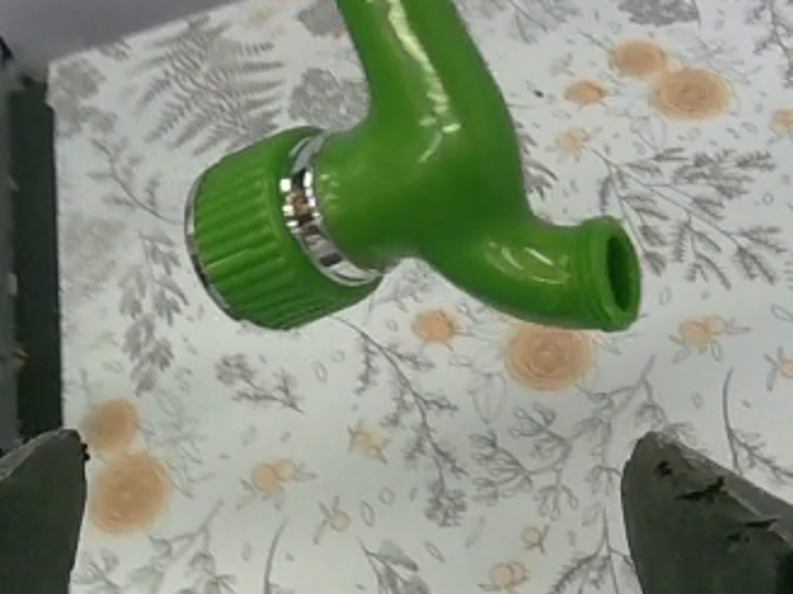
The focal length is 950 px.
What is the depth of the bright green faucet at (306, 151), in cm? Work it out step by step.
Physical span ≈ 6.4 cm
Endpoints: (187, 217), (481, 57)
Span in pixels = √((481 - 187)² + (217 - 57)²) = 335 px
Distance from the camera = focal length · physical span / span in pixels = 950 · 6.4 / 335 = 18.1 cm
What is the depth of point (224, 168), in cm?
18.7
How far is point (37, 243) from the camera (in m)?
0.553
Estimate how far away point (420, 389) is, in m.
0.435
